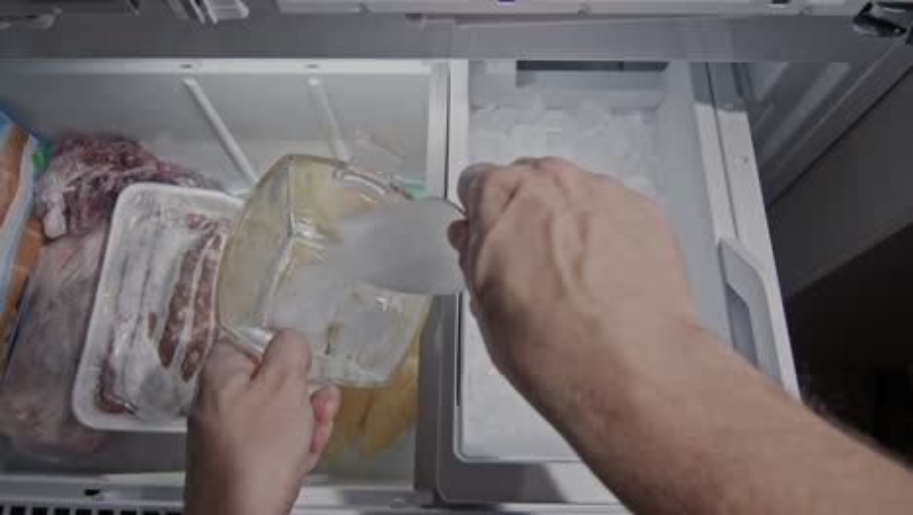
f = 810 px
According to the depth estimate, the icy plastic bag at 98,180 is 0.685 metres from the camera.
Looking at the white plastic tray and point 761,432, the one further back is the white plastic tray.
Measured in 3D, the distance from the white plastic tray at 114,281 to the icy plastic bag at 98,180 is 0.101 metres.
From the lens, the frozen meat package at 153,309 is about 0.636 metres away.
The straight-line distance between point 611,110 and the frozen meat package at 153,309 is 0.411 metres.
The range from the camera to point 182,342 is 0.629 metres.
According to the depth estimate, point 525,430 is 0.573 metres from the camera.
